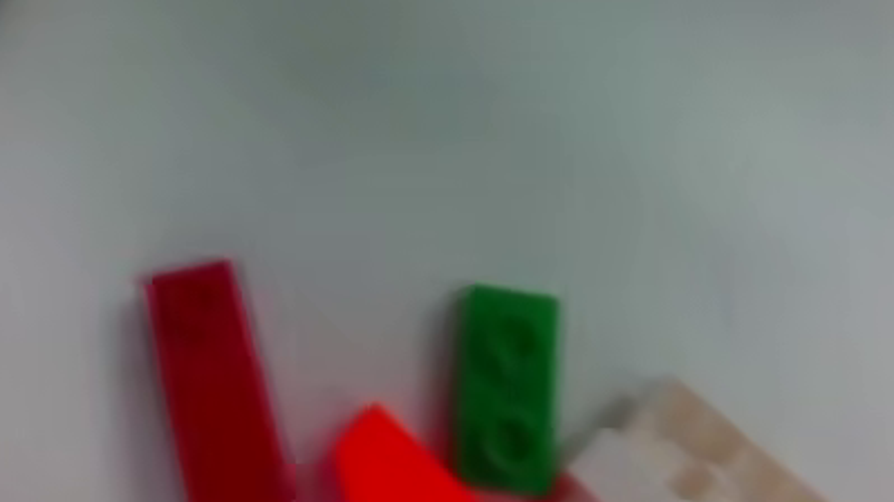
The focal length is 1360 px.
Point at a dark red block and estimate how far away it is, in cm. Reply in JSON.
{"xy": [220, 453], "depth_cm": 20.1}
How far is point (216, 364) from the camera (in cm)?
20.6
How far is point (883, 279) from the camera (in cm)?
23.1
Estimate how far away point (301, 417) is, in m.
0.216
